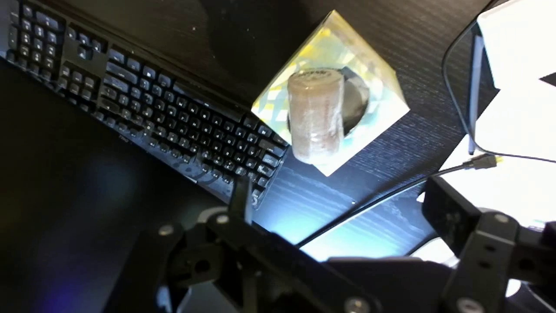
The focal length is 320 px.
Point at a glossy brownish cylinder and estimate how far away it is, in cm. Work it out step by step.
Pixel: (316, 114)
Edges: (315, 68), (315, 164)
Size in pixels = 164 − 68 = 96 px
True size ≈ 9.3 cm
Depth = focal length × true size ÷ size in pixels = 320 × 9.3 ÷ 96 = 31.0 cm
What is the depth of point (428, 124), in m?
0.436
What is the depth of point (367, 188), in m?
0.504
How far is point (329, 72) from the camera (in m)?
0.285
